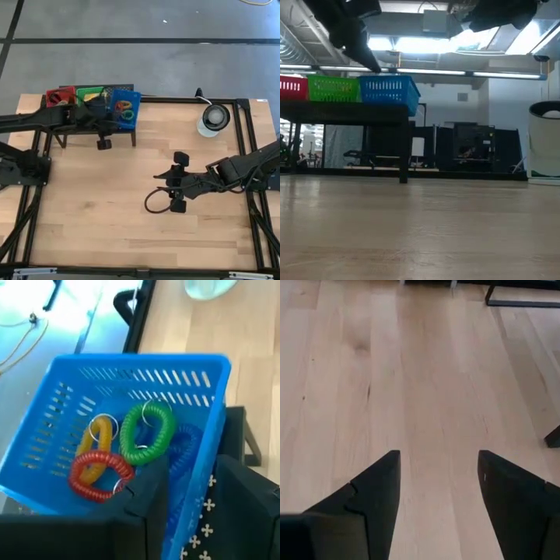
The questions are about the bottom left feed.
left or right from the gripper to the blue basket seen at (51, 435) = left
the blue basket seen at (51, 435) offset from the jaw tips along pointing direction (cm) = 10.0
